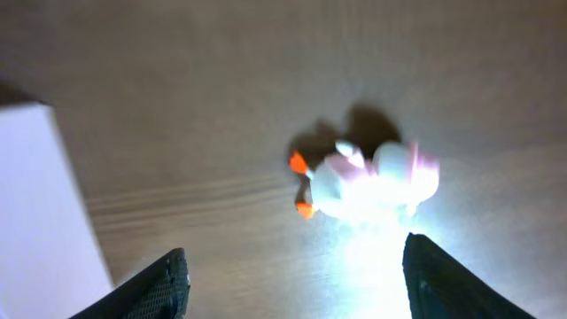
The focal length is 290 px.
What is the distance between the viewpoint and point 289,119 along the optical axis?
0.827 feet

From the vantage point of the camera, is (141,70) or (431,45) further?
(431,45)

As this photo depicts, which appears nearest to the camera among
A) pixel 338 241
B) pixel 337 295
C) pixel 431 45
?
pixel 431 45

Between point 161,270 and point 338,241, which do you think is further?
point 338,241

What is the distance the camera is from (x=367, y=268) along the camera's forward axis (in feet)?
1.027

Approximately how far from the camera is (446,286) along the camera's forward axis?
69mm

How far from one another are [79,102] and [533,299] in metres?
0.547

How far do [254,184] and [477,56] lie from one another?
231 mm

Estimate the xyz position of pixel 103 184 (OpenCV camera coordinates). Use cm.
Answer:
(-15.6, 2.3, 25.0)

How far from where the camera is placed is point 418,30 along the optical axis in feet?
0.794

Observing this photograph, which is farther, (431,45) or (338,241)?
(338,241)

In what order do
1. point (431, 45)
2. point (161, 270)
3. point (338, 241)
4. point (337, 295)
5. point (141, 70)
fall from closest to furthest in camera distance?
point (161, 270) → point (141, 70) → point (431, 45) → point (338, 241) → point (337, 295)

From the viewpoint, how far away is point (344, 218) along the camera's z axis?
0.290m

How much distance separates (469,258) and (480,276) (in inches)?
1.36

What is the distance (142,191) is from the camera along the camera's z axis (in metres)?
0.256

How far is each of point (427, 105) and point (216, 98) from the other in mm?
190

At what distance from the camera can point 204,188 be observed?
0.861 feet

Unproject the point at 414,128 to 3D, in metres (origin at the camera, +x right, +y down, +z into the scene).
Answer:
(0.125, -0.028, 0.269)

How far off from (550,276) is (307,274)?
308 millimetres

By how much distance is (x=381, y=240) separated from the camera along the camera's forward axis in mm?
304

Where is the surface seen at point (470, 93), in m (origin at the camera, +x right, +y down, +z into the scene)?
(0.176, -0.060, 0.265)

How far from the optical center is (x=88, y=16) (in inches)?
8.30

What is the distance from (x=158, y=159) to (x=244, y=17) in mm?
139
